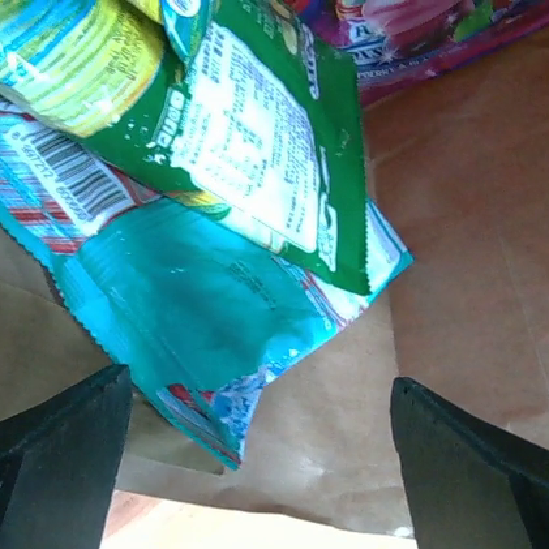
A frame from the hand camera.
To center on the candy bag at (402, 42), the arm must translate right.
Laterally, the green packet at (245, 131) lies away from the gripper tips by 6 mm to the left.
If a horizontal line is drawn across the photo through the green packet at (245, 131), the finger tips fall below it.
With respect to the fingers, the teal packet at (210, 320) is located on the left.
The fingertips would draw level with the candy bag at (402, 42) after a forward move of 202 mm.
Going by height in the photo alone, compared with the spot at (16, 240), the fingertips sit lower.
